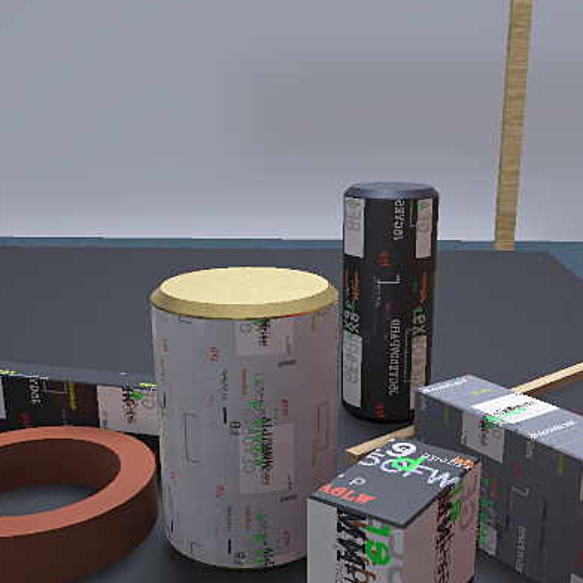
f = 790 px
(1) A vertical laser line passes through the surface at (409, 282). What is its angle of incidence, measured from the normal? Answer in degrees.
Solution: 90
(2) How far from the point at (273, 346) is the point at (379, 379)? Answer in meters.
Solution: 0.17
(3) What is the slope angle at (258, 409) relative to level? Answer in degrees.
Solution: 90
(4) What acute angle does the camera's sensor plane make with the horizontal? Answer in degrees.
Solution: 77
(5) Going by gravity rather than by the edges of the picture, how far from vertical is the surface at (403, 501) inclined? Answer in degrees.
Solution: 90
